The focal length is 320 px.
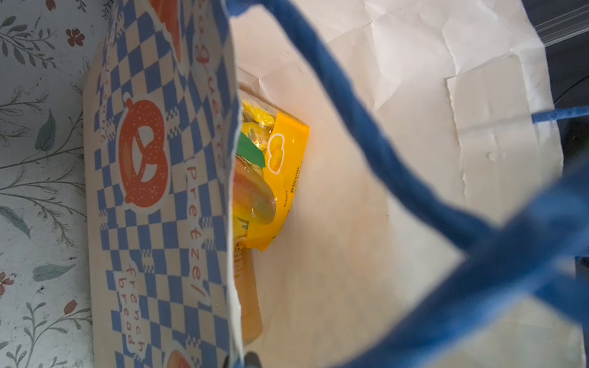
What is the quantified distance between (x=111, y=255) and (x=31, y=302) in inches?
4.30

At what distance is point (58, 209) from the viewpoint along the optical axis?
0.244 metres

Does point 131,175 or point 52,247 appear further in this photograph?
point 52,247

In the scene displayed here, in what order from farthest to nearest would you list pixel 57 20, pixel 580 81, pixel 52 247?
1. pixel 580 81
2. pixel 57 20
3. pixel 52 247

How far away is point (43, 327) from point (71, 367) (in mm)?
41

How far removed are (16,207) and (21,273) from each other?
51 millimetres

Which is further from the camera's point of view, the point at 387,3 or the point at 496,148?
the point at 496,148

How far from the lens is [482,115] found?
0.793ft

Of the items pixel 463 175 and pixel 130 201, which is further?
pixel 463 175

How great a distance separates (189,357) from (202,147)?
75mm

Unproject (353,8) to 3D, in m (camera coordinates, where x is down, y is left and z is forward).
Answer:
(-0.105, -0.036, 0.215)

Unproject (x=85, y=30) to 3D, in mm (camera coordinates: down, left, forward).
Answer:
(-138, 200, 276)

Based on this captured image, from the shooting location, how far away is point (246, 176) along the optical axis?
0.844 feet

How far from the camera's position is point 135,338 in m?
0.165

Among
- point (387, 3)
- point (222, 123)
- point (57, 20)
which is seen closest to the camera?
point (222, 123)

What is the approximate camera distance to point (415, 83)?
25.5 centimetres

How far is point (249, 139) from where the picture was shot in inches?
10.24

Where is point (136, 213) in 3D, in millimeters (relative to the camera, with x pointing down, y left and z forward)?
(15, 83, 155)

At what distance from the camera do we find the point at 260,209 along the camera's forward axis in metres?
0.279

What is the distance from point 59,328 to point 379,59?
32.6 centimetres

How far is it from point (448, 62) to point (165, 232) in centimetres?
21.3

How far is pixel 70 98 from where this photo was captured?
261 mm

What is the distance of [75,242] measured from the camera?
0.818 feet
